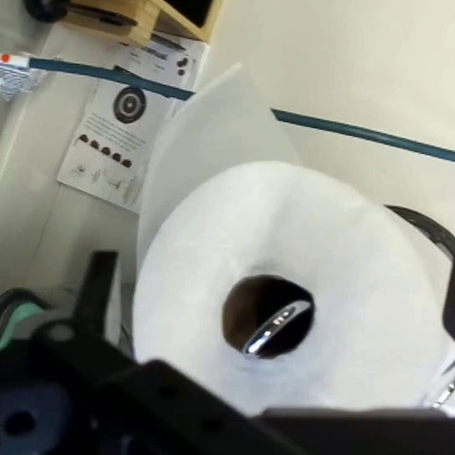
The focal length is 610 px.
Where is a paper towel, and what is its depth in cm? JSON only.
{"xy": [274, 220], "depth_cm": 28.5}
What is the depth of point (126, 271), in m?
0.702
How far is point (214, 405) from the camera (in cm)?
8.9
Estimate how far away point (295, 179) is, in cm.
28.2
